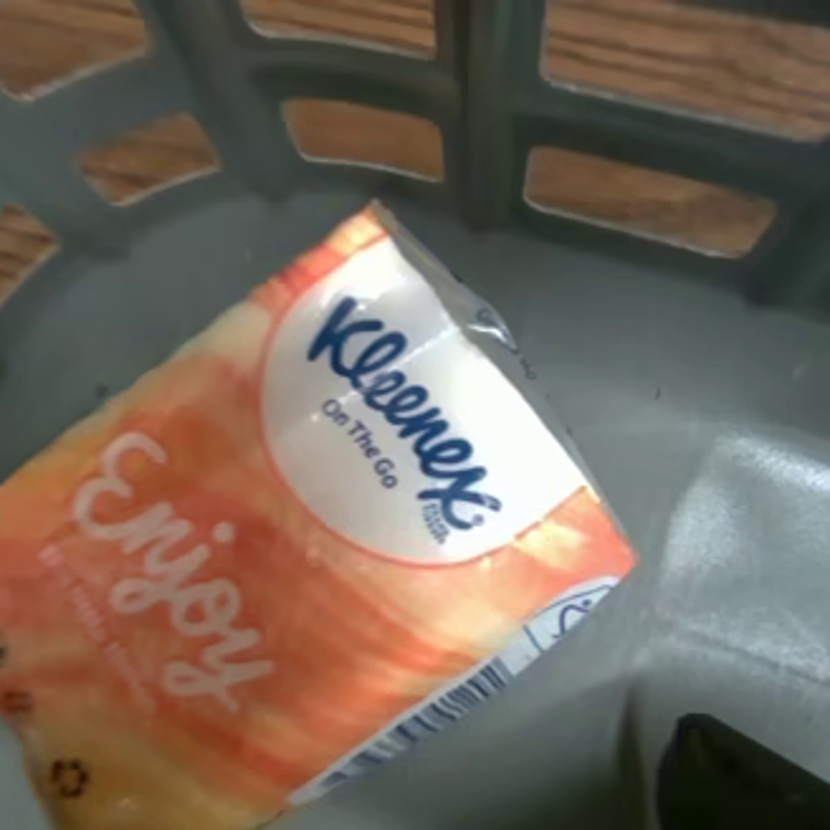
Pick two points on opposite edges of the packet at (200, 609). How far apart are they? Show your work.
Physical size ≈ 7.1 cm
Endpoints: (19, 735), (524, 385)
Size in pixels = √((524 − 19)² + (735 − 385)²) = 614 px
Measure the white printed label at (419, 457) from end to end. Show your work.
Physical size ≈ 3.5 cm
Endpoints: (295, 304), (493, 548)
Size in pixels = √((493 − 295)² + (548 − 304)²) = 314 px
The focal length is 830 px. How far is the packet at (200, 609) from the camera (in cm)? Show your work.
Depth = focal length × physical size ÷ size in pixels = 830 × 7.1 ÷ 614 = 9.6 cm
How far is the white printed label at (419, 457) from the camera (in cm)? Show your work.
Depth = focal length × physical size ÷ size in pixels = 830 × 3.5 ÷ 314 = 9.3 cm
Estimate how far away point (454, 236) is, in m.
0.11
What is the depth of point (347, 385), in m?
0.09
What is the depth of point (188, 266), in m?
0.12
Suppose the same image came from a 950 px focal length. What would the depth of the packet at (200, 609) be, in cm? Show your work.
Depth = focal length × physical size ÷ size in pixels = 950 × 7.1 ÷ 614 = 11.0 cm
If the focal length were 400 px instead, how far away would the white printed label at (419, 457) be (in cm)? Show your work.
Depth = focal length × physical size ÷ size in pixels = 400 × 3.5 ÷ 314 = 4.5 cm
